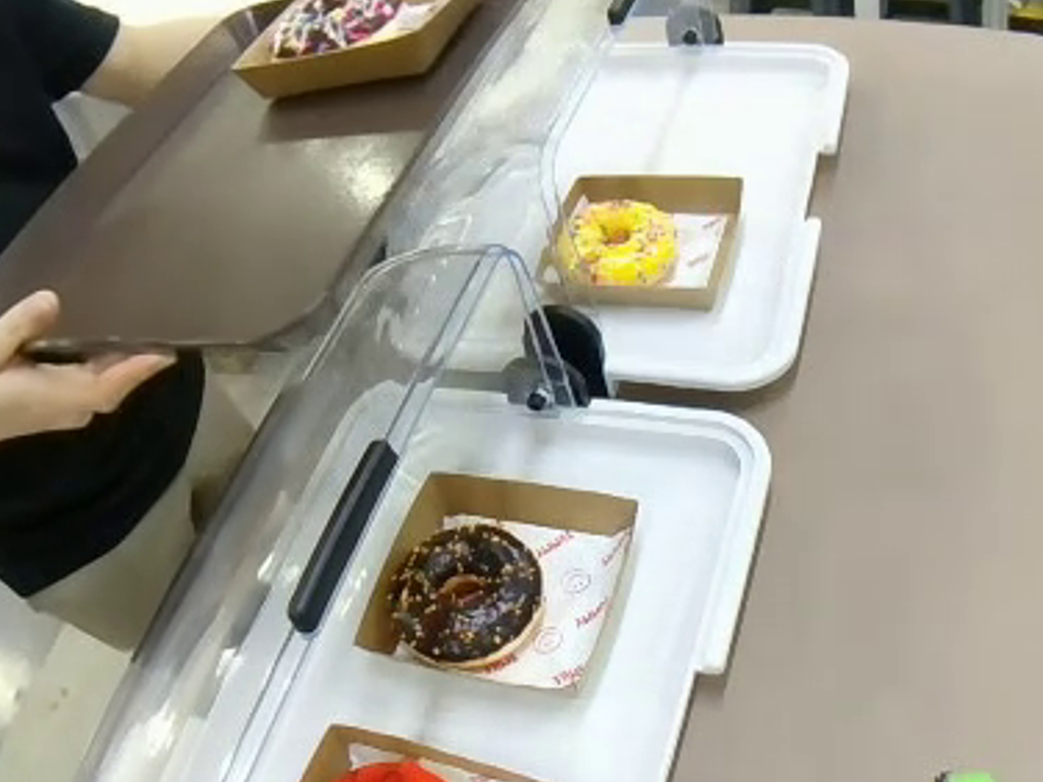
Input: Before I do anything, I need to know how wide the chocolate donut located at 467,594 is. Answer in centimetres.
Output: ~8.8 cm
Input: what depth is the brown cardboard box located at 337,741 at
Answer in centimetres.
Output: ~54.6 cm
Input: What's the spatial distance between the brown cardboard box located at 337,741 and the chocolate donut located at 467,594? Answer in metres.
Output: ~0.115 m
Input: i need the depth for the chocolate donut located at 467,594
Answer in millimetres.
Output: ~586 mm
